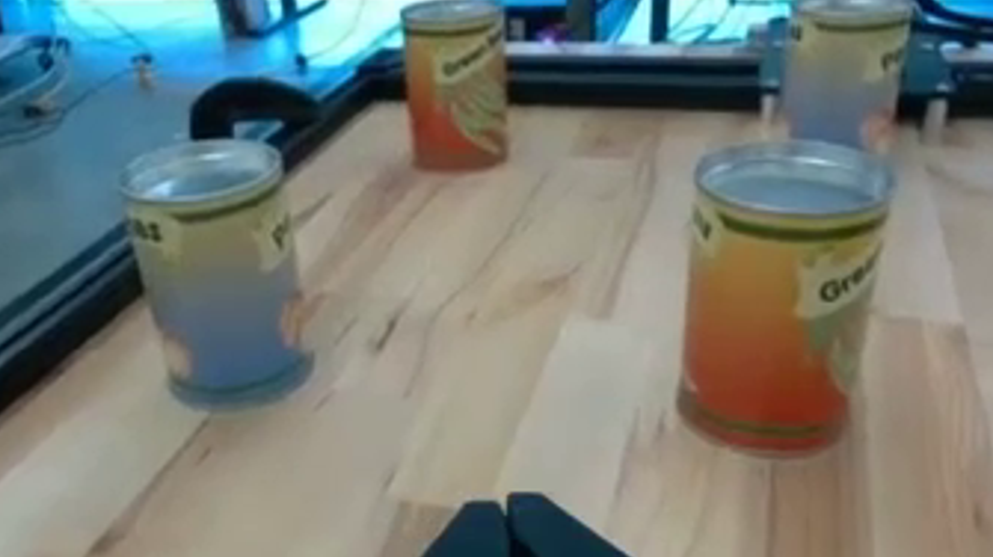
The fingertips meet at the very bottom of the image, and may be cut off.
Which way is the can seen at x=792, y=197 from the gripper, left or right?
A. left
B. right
B.
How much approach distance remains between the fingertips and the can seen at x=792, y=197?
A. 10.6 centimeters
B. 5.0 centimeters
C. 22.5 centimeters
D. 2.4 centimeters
C.
